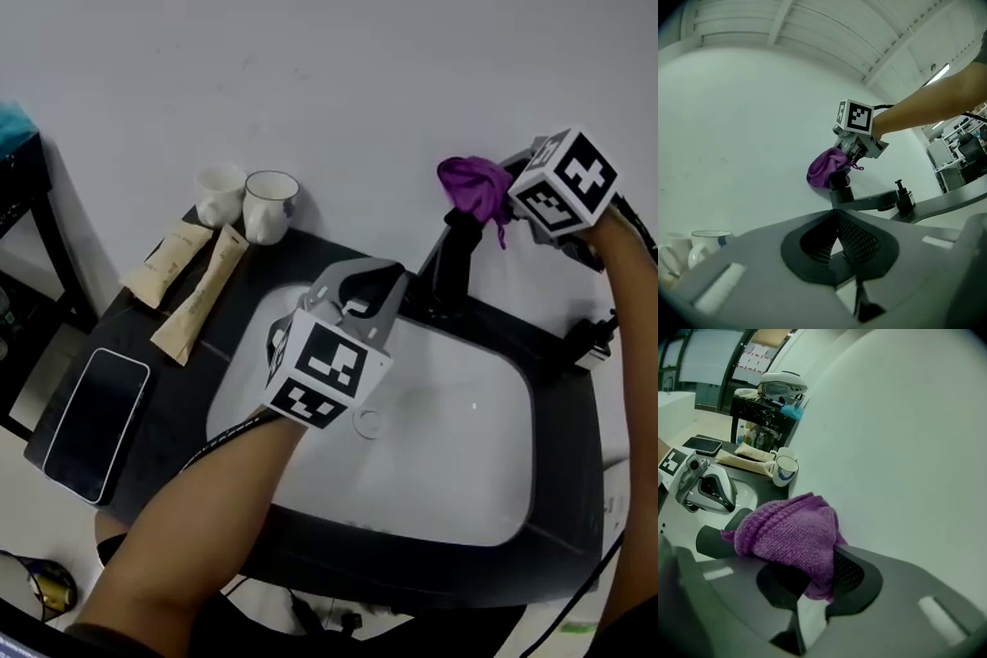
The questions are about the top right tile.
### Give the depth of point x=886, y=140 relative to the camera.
Roughly 60.4 cm

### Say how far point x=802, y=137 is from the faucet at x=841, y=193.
Roughly 21.8 cm

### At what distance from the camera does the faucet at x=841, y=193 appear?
Roughly 19.2 cm

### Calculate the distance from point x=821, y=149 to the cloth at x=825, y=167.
Roughly 12.3 cm

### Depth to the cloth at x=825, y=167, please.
Roughly 21.6 cm

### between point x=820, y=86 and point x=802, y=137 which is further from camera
Point x=820, y=86

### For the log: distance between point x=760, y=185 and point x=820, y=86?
Roughly 70.3 cm

